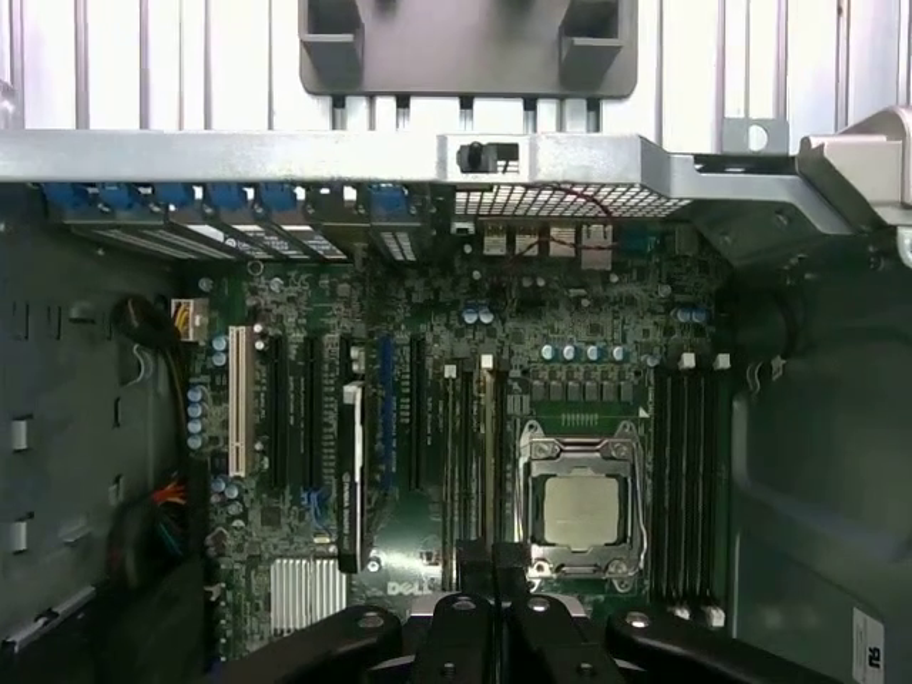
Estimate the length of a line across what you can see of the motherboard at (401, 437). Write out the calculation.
Physical size ≈ 31.1 cm
Edge pixels: (198, 459), (723, 403)
Size in pixels = √((723 − 198)² + (459 − 403)²) = 528 px
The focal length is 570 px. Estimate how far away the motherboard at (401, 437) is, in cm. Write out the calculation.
Depth = focal length × physical size ÷ size in pixels = 570 × 31.1 ÷ 528 = 33.6 cm
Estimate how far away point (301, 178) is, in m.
0.181
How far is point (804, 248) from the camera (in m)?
0.230
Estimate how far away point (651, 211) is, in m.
0.284
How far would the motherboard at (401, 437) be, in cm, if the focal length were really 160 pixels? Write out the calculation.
Depth = focal length × physical size ÷ size in pixels = 160 × 31.1 ÷ 528 = 9.4 cm
